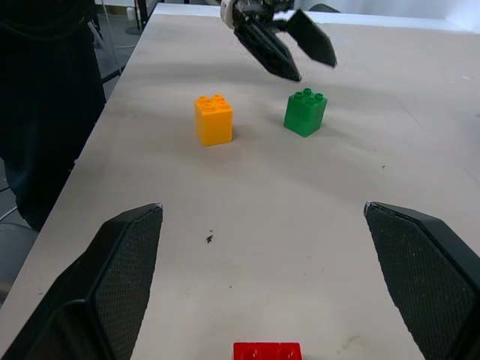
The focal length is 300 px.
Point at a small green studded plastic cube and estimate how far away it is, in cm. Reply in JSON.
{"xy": [305, 108], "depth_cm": 31.5}
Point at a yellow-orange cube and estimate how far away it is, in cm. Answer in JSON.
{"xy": [214, 112], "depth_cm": 28.5}
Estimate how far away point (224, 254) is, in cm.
20.9
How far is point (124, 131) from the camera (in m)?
0.312
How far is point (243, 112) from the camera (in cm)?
35.8
